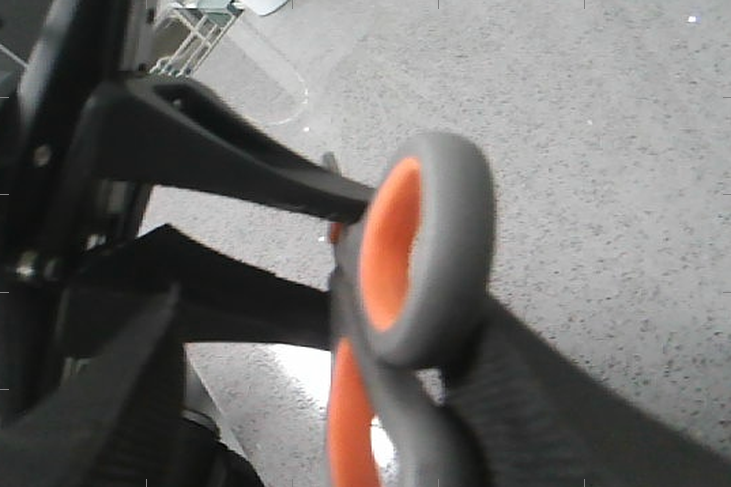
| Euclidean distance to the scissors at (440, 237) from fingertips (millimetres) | 39 |
